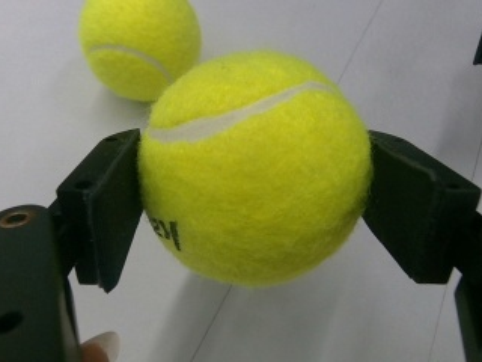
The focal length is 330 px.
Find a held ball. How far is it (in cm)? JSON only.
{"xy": [139, 46], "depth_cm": 15.8}
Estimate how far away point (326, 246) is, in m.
0.091
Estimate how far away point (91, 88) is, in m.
0.211
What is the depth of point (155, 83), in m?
0.175
